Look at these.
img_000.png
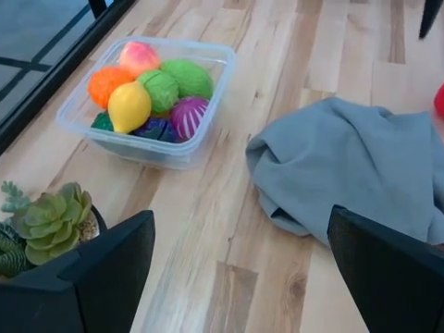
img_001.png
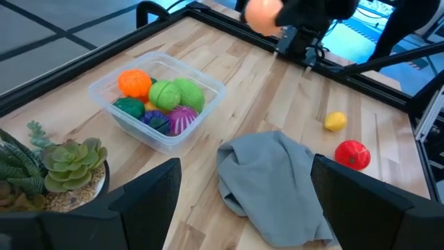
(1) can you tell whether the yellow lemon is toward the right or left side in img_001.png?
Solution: Right
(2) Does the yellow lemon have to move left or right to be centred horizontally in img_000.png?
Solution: Right
